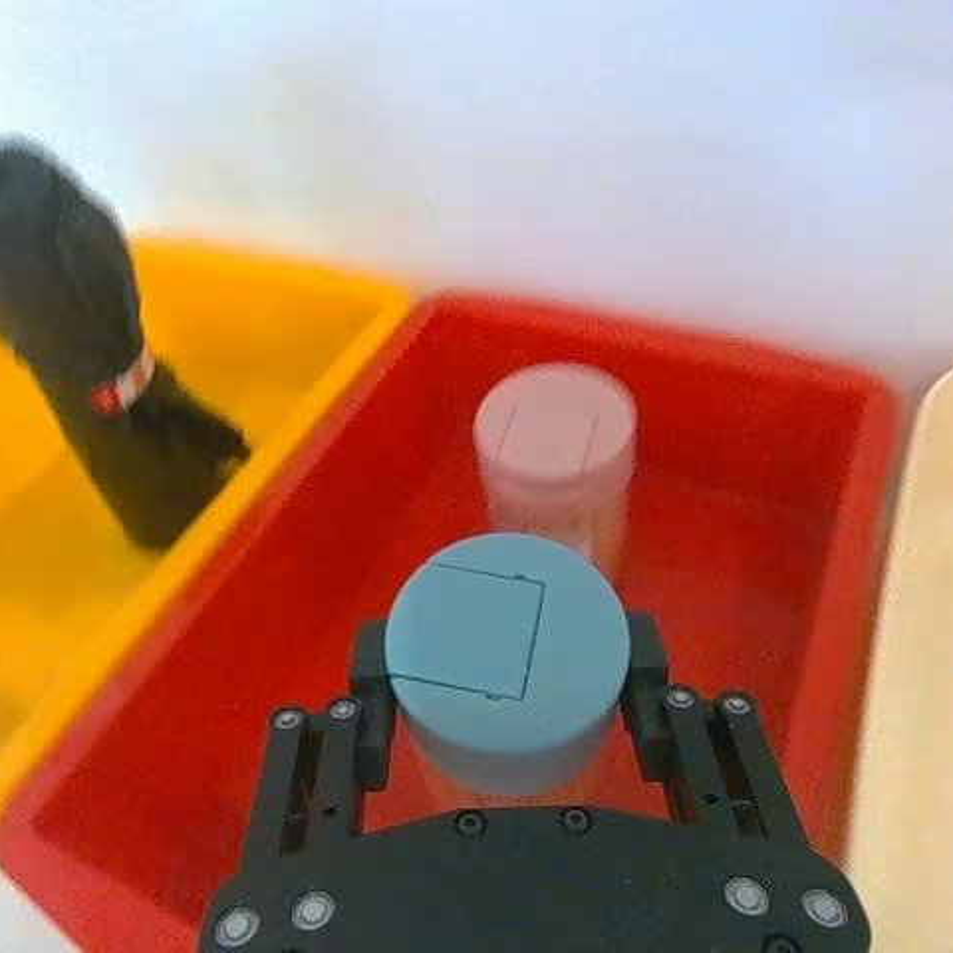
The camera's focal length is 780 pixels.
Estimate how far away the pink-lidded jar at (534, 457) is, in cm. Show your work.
Physical span ≈ 5.0 cm
Opposite edges: (475, 447), (631, 475)
Span in the image = √((631 − 475)² + (475 − 447)²) = 158 px
Distance = focal length × physical span / span in the image = 780 × 5.0 / 158 = 24.7 cm
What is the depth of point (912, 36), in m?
0.214
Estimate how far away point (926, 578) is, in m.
0.282
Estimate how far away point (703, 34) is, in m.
0.237
